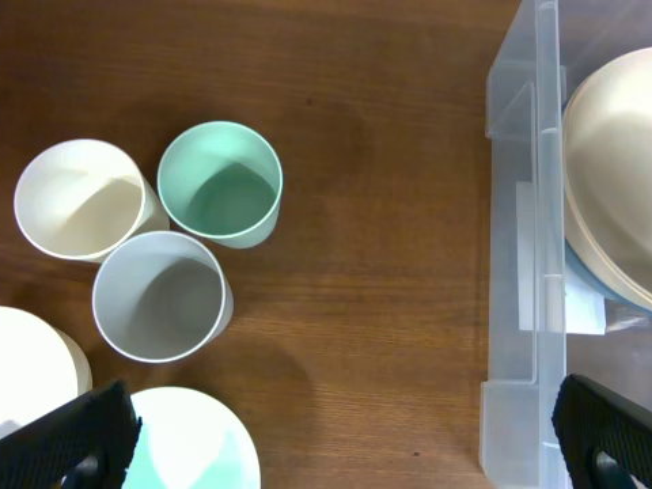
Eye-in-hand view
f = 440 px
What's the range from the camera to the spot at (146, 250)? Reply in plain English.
The spot at (146, 250) appears at a camera distance of 28.5 cm.
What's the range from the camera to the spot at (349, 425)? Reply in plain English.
The spot at (349, 425) appears at a camera distance of 32.7 cm.
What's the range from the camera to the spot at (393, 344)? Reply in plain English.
The spot at (393, 344) appears at a camera distance of 34.0 cm.
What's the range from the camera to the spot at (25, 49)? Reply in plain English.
The spot at (25, 49) appears at a camera distance of 39.4 cm.
